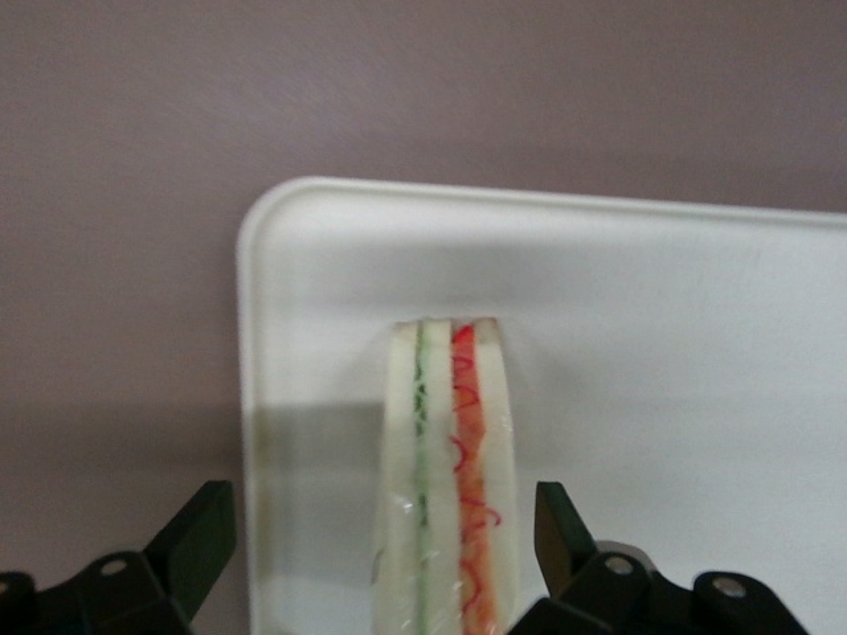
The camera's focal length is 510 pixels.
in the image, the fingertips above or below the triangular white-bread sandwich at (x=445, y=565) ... above
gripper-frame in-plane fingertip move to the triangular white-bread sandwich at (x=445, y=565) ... right by 1.9 centimetres / down by 3.5 centimetres
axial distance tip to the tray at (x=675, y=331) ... 9.3 centimetres
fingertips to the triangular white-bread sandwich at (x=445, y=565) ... 4.2 centimetres
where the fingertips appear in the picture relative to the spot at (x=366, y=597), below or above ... above
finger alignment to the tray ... right by 13.4 centimetres / up by 3.4 centimetres
